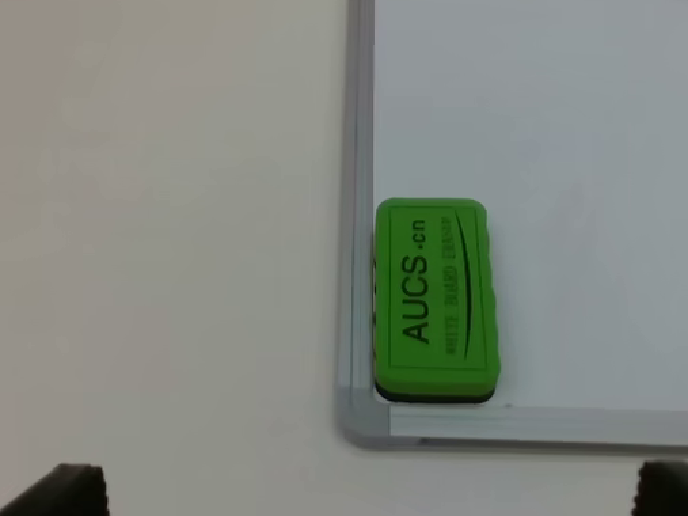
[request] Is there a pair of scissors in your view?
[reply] No, I don't see any scissors.
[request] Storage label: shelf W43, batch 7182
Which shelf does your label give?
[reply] Shelf W43.
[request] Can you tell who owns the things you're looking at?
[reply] I can't tell that from the photo.
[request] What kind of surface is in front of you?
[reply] A plain, pale, flat surface.
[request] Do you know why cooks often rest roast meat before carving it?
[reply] Resting helps the meat hold on to its juices when it's cut.
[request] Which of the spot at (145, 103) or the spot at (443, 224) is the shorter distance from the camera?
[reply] The spot at (443, 224)
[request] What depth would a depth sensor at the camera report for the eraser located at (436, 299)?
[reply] 15.6 inches
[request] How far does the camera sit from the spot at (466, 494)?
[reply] 14.5 inches
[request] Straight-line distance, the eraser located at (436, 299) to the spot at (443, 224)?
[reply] 1.8 inches
